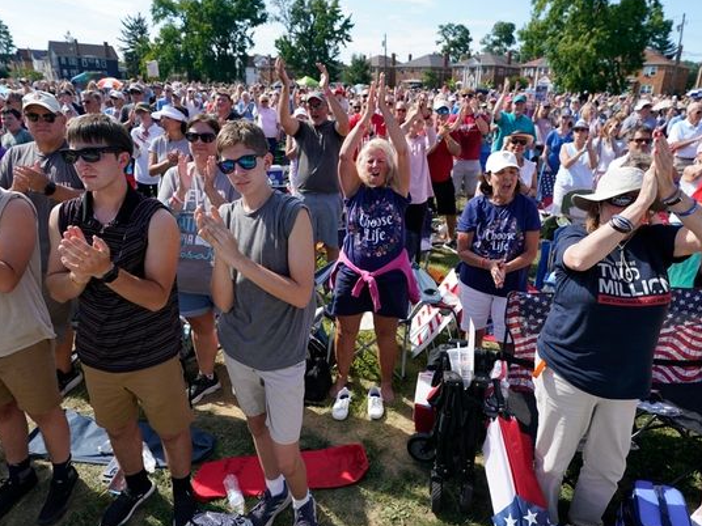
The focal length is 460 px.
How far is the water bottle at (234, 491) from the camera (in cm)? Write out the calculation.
Edge pixels: (230, 473), (239, 514)
Real size ≈ 26.9 cm
Size in the image = √((239 − 230)² + (514 − 473)²) = 42 px
Depth = focal length × real size ÷ size in the image = 460 × 26.9 ÷ 42 = 294.6 cm
